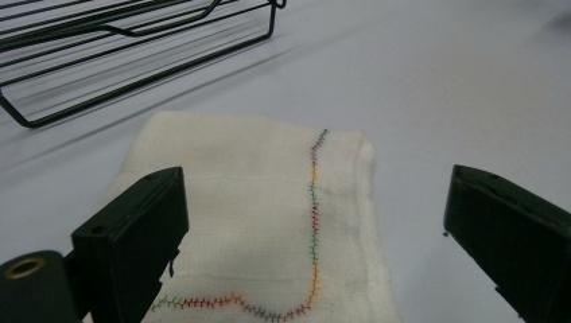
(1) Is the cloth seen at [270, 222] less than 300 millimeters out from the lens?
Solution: Yep
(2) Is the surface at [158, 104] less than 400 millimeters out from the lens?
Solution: Yep
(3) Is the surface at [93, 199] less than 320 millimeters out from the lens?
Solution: Yep
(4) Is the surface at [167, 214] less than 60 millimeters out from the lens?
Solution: Nope
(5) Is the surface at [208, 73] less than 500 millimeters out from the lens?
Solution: Yep
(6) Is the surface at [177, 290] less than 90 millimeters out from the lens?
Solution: Nope
